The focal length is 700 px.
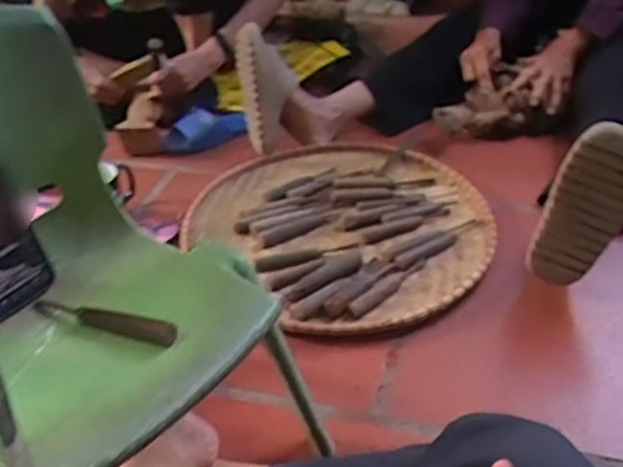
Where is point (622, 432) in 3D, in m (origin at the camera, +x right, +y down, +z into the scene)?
(0.364, 0.233, 0.806)

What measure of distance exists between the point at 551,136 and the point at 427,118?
259 mm

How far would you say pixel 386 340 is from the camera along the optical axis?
0.932 meters

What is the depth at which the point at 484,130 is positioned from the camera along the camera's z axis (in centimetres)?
131.7

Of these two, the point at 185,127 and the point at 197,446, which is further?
the point at 185,127

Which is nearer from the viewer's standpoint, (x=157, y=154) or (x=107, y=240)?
(x=107, y=240)

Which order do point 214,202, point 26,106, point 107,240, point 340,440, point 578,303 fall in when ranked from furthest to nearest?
point 214,202 → point 578,303 → point 340,440 → point 107,240 → point 26,106

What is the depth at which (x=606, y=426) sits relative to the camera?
0.812m

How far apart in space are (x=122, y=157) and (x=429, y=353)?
0.719 metres

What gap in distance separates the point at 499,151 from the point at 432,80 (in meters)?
0.183

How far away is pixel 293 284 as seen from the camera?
1.026m

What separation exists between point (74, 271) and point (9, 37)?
23.5cm

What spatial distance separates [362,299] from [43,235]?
0.425m

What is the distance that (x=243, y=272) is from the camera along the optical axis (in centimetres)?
68.6

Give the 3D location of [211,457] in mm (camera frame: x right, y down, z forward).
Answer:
(-101, 226, 710)

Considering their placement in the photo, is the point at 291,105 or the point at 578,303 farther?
the point at 291,105

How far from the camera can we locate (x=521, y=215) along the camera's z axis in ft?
3.611

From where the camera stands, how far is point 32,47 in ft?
2.142

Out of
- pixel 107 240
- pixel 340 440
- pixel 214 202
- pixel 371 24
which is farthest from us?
pixel 371 24

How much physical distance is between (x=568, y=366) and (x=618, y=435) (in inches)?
4.30

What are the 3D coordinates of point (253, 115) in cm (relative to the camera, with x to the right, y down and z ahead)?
(-10.1, -20.5, 122.0)

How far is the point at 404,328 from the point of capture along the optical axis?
36.86 inches

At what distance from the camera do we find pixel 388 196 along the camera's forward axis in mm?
1187
